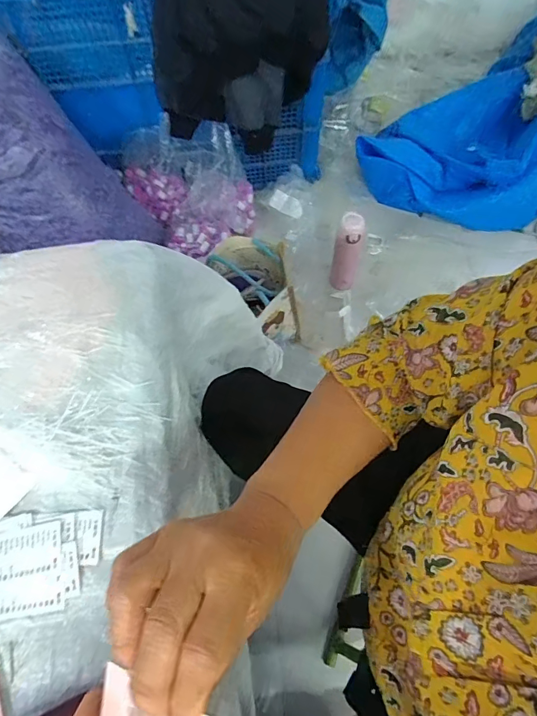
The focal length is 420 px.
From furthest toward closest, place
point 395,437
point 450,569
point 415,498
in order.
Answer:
point 395,437 > point 415,498 > point 450,569

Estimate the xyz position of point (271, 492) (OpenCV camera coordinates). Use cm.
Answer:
(0.2, 9.7, 29.8)

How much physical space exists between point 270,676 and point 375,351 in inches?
28.29

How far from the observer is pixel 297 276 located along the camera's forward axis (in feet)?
3.62

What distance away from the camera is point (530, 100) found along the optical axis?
115.6 cm

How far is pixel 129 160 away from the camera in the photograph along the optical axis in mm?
1060

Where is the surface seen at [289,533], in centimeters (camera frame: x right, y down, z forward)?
(1.4, 11.7, 27.3)

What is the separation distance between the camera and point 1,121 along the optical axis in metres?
0.78

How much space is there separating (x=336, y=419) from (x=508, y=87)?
131.5 centimetres

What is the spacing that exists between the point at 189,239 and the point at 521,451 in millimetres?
994

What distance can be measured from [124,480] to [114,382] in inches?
4.00

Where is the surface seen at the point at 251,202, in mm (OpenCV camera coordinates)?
(-44, -409, 1142)

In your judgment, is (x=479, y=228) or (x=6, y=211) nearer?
(x=6, y=211)

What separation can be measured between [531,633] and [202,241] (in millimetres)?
1026

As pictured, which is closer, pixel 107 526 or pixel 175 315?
pixel 107 526

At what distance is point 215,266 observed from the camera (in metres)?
0.93

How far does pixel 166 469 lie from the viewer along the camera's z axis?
410 mm

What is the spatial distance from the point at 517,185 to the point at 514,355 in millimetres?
1083

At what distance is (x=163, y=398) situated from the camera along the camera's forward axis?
1.433 ft

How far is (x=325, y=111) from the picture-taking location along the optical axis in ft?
4.08

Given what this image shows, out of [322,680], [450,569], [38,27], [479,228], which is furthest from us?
[479,228]

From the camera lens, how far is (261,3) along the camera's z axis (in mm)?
787

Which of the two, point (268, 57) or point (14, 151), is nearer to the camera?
point (14, 151)
